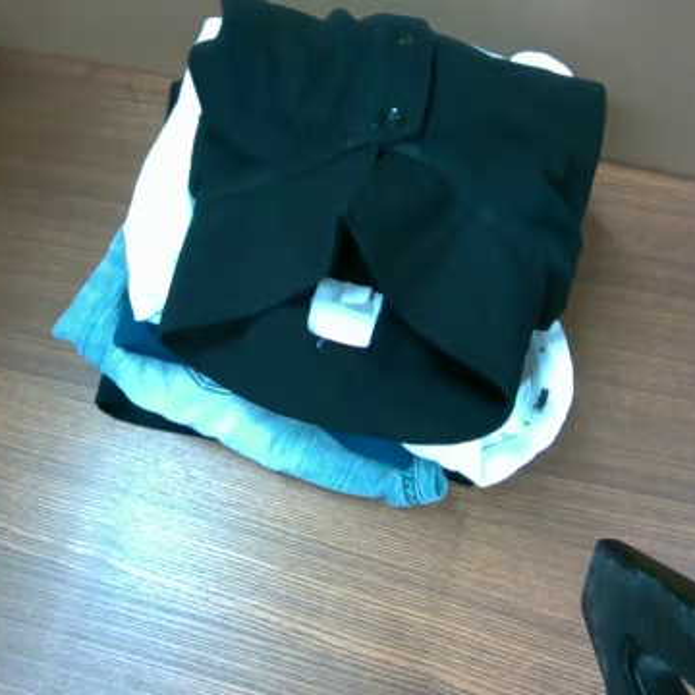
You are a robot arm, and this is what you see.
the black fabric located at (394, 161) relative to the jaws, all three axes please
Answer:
5 centimeters to the right, 3 centimeters up and 20 centimeters forward to get there.
